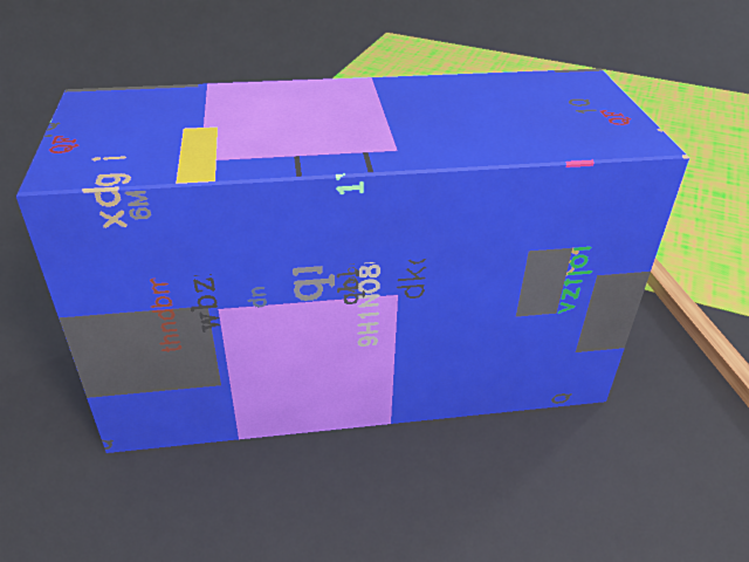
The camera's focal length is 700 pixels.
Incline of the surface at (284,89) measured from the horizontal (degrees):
0
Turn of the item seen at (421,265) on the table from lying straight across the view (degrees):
8
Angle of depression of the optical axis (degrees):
39
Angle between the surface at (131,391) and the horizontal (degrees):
90
